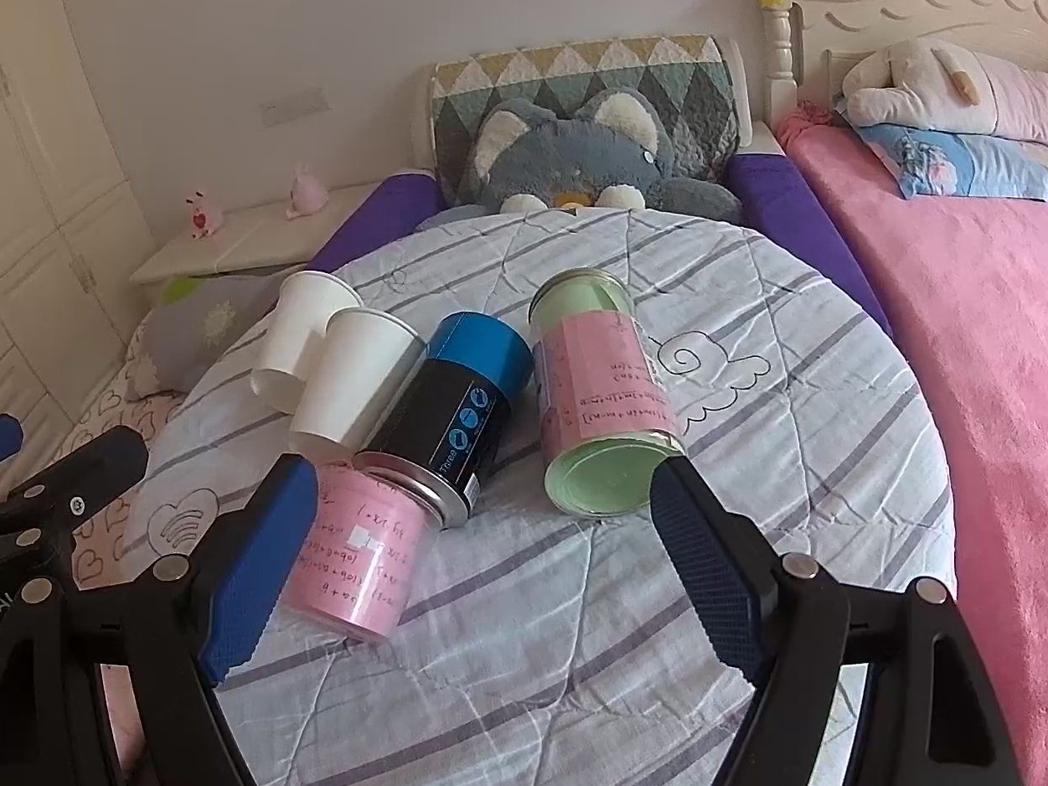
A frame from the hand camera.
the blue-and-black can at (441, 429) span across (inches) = 2
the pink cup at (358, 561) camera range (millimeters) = 193
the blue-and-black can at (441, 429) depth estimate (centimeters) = 24
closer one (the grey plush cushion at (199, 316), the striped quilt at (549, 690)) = striped quilt
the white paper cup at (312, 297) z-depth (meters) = 0.35
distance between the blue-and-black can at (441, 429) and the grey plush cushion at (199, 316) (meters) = 1.12
